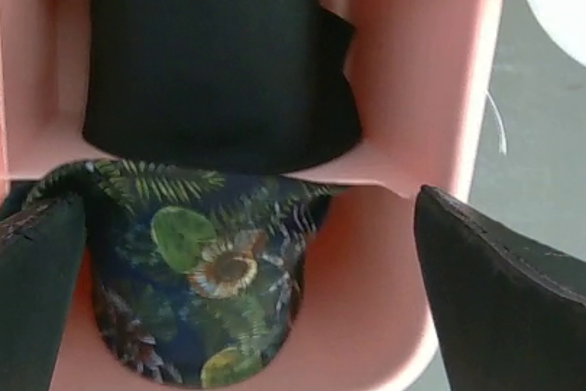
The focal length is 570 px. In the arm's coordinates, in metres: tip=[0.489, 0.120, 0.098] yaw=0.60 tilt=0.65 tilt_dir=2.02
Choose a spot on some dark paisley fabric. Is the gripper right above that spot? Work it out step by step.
Dark paisley fabric: pixel (198, 251)
Spot straight below the gripper: (246, 202)
Error right in the picture ~ -0.013 m
Error up in the picture ~ -0.009 m
Picture right, in the arm's axes = (cos(yaw), sin(yaw)) = (cos(0.60), sin(0.60)) = (0.825, 0.565)
Picture up, in the arm's axes = (-sin(yaw), cos(yaw)) = (-0.565, 0.825)
Move = error right * picture right + error up * picture up = -0.013 * (0.825, 0.565) + (-0.009) * (-0.565, 0.825) = (-0.006, -0.015) m
Goal = tip + move = (0.489, 0.120) + (-0.006, -0.015) = (0.483, 0.105) m
Distance to move = sqrt((-0.006)**2 + (-0.015)**2) = 0.016 m
Lined up (within 0.02 m)? 0.016 < 0.02, so yes
